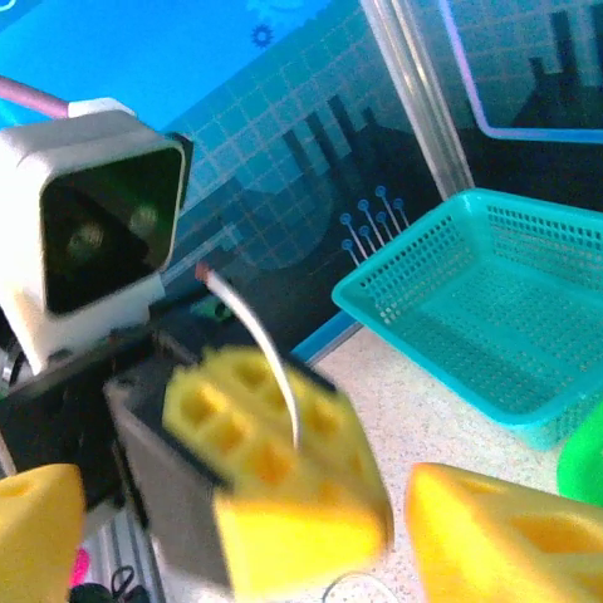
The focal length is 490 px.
Only counting the approach direction, the green basket at (599,457) is forward of the fingertip plane by 22.0 cm.
The lateral offset of the green basket at (599,457) from the gripper fingertips is 28.0 cm to the right.
